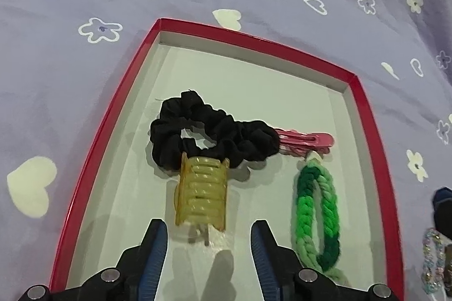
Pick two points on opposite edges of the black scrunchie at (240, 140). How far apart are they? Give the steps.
Actual size ≈ 8.1 cm
Edge pixels: (150, 131), (269, 126)
Apparent size = sqrt((269 - 150)^2 + (131 - 126)^2) = 119 px
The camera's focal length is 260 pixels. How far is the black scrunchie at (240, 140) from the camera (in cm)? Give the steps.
Distance = focal length * actual size / apparent size = 260 * 8.1 / 119 = 17.7 cm
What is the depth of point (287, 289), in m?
0.073
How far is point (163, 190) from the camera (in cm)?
15.8
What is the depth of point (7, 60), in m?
0.162
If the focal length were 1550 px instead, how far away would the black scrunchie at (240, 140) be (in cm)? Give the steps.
Distance = focal length * actual size / apparent size = 1550 * 8.1 / 119 = 105.5 cm
